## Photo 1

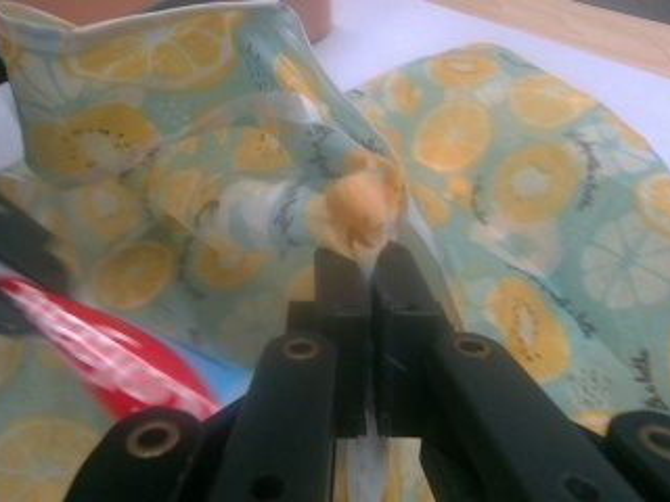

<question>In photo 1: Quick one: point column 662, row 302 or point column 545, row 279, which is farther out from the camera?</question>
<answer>point column 545, row 279</answer>
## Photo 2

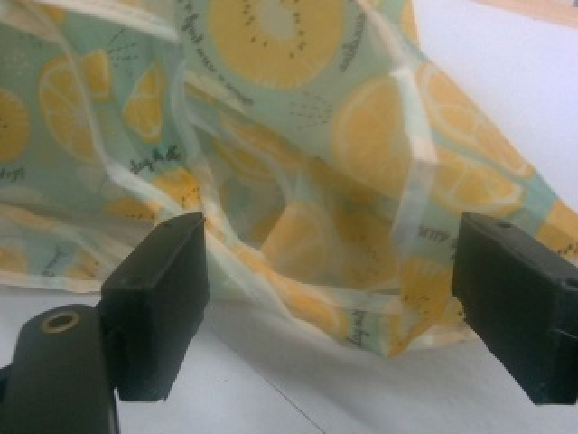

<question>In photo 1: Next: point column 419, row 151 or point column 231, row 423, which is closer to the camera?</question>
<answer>point column 231, row 423</answer>
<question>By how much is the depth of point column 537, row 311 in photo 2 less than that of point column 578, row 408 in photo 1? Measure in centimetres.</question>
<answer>10.4</answer>
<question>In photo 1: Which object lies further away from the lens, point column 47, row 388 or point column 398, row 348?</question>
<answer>point column 47, row 388</answer>
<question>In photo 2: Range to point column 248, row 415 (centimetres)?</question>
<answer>17.0</answer>
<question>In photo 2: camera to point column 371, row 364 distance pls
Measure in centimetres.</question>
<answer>18.3</answer>
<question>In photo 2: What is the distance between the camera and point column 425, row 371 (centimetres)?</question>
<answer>18.1</answer>
